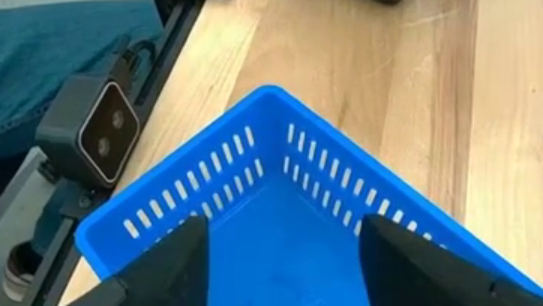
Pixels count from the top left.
Of point (x=180, y=6) and point (x=117, y=246), nearest the camera position is point (x=117, y=246).
Measured from the camera, the farther of point (x=309, y=213) and point (x=179, y=78) is point (x=179, y=78).
Of point (x=507, y=117) and point (x=318, y=279), the shallower in depth is point (x=318, y=279).
From the viewpoint of this photo, point (x=78, y=216) is 0.259 m away.
